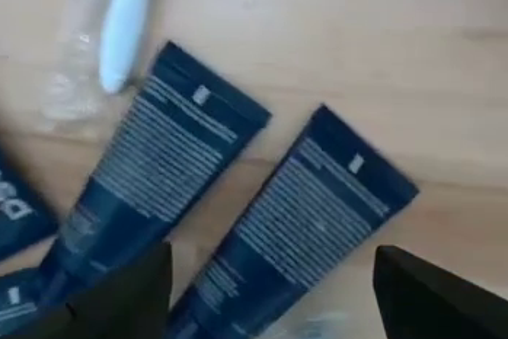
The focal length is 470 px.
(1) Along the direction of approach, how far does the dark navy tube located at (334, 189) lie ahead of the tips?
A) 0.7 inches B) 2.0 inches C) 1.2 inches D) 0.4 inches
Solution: B
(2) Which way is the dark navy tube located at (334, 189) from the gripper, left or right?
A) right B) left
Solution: A
